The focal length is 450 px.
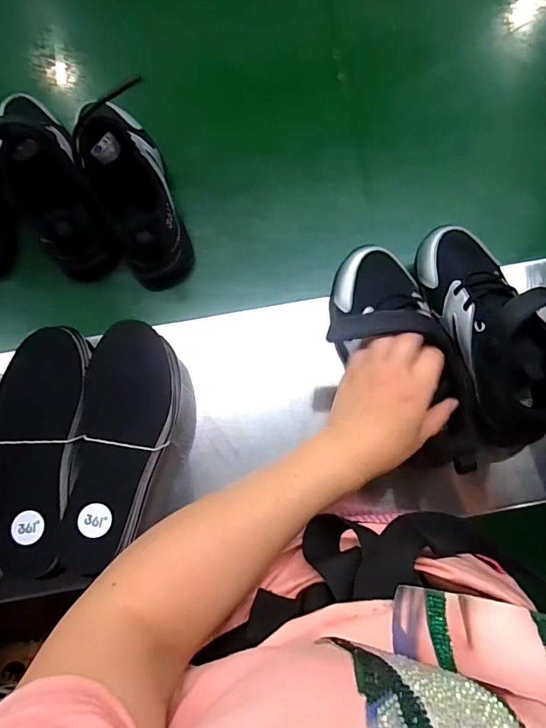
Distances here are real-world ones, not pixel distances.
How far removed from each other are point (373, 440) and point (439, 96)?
0.468m

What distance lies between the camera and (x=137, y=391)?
0.391 meters

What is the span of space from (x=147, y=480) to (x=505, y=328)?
1.069ft

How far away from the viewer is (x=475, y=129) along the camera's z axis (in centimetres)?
53.6

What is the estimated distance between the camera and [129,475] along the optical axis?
0.377 metres

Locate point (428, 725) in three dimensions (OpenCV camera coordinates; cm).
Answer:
(5.3, 12.4, 15.3)

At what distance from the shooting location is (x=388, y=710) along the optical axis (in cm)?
15.4

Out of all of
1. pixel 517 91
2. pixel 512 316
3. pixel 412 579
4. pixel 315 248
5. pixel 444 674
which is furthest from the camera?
pixel 517 91

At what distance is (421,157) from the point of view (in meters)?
0.523

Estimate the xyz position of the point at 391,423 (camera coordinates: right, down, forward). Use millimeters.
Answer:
(84, 42, 317)

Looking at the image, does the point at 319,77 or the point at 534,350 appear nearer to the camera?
the point at 534,350

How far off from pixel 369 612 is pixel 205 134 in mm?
512

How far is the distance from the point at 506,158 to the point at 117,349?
488 millimetres

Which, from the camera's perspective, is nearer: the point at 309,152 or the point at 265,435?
the point at 265,435

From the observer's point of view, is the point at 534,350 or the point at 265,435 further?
the point at 265,435

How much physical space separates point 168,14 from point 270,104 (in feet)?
0.586

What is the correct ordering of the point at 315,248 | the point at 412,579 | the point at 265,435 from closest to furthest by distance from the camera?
the point at 412,579 < the point at 265,435 < the point at 315,248

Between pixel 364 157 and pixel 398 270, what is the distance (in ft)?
0.587

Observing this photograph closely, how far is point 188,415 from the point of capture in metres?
0.446

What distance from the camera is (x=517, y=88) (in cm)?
55.1

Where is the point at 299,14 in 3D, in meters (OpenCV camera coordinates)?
(0.033, -0.434, 0.554)

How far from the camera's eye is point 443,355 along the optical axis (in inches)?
13.67

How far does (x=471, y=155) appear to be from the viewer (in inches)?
20.68
